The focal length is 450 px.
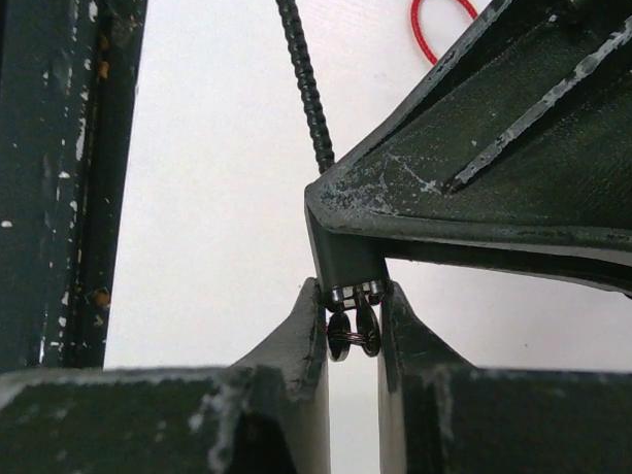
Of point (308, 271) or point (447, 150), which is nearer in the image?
point (447, 150)

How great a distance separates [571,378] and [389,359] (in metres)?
0.052

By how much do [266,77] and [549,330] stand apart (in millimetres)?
328

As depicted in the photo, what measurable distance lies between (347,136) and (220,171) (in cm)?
9.4

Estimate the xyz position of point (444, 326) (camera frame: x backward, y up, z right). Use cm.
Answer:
(-35.4, -7.3, 10.5)

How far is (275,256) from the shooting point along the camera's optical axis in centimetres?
30.8

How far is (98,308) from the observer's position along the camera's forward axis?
0.278 m

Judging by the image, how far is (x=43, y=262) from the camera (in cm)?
26.3

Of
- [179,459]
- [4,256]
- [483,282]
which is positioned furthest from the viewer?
[483,282]

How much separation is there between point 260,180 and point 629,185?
245 millimetres

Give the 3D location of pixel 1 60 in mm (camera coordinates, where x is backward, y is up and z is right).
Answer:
(-254, 95, -169)

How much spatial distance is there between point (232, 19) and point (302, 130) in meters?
0.083

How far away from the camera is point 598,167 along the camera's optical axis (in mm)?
81

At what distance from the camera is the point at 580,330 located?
1.332 feet

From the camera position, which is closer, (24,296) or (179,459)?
(179,459)

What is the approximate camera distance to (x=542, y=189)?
0.280 feet

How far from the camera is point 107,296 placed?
279 mm

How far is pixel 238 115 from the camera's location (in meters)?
0.295

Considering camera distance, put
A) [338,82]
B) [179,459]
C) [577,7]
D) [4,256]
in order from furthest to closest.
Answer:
[338,82] → [4,256] → [577,7] → [179,459]

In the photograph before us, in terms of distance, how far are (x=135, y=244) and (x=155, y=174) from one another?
1.75 inches

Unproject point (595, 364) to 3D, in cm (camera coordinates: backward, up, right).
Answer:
(-41.5, -12.7, 27.8)

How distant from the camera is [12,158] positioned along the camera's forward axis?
0.256 meters

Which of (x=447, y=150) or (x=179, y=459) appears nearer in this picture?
(x=179, y=459)
